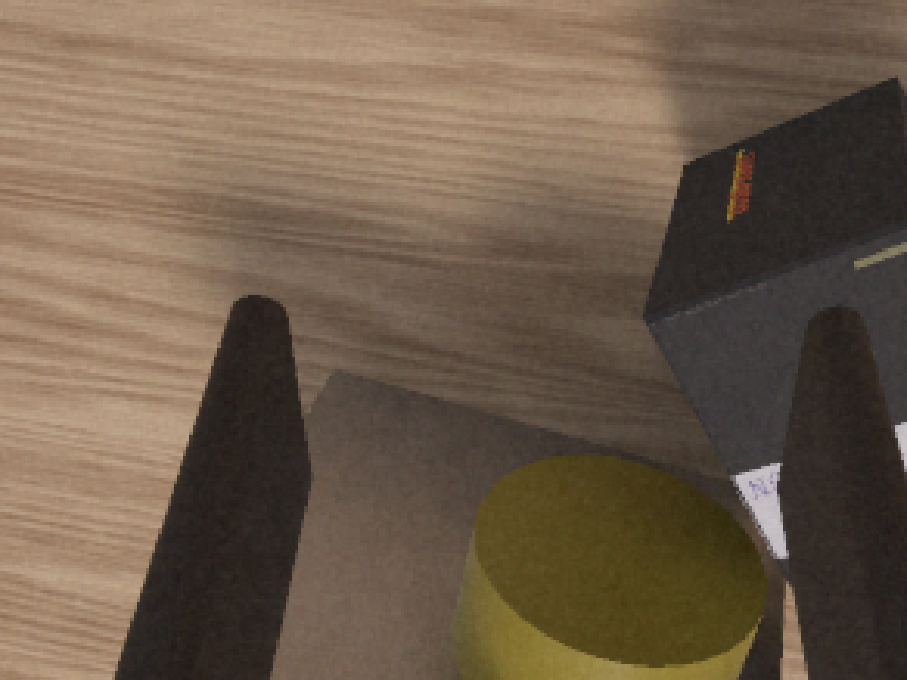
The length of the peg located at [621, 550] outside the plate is 21 mm.
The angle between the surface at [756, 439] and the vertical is 90 degrees.
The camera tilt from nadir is 34 degrees.
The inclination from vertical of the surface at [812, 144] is 0 degrees.
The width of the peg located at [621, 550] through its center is 45 mm.
